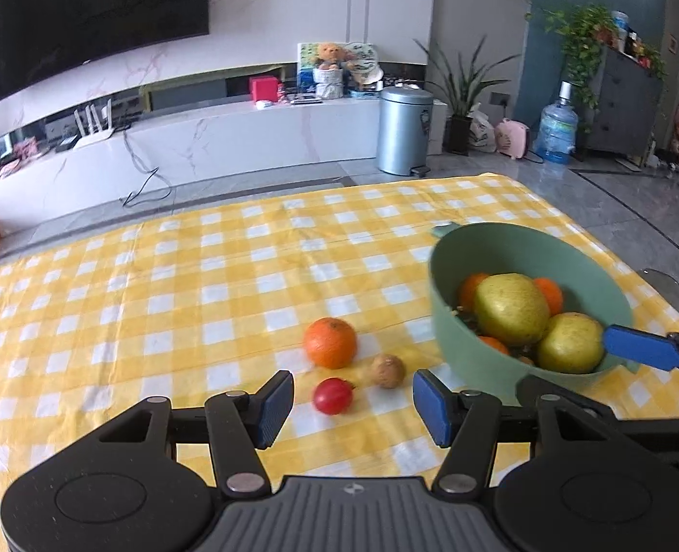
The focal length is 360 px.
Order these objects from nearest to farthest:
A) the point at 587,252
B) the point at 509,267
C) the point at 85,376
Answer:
the point at 85,376, the point at 509,267, the point at 587,252

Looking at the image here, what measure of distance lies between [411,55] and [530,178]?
974 mm

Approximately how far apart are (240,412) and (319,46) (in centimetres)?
192.7

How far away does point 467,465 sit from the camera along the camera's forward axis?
6.3cm

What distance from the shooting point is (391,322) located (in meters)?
0.35

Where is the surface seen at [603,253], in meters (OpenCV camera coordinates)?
(0.421, -0.042, 0.464)

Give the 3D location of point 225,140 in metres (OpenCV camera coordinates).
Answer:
(-0.530, -0.629, 1.535)

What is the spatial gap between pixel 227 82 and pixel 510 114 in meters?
1.89

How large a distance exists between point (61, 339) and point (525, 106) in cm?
281.1

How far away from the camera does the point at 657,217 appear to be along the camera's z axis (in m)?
1.62

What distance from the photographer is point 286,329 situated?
33.8 centimetres

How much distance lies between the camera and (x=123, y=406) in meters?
0.26

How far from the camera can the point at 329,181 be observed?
1595mm

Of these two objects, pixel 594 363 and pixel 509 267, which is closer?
pixel 594 363

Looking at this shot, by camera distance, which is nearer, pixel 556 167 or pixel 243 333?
pixel 243 333

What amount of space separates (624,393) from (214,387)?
15.64 inches

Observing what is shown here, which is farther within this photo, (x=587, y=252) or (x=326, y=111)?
(x=326, y=111)

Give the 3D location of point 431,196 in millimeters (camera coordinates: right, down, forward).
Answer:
(150, -131, 570)

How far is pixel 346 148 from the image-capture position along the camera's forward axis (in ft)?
5.76

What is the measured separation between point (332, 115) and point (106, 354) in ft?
5.23

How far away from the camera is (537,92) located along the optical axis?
2.12 meters

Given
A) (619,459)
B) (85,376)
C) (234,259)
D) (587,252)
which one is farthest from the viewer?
(587,252)

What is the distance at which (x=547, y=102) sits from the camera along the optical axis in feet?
7.15
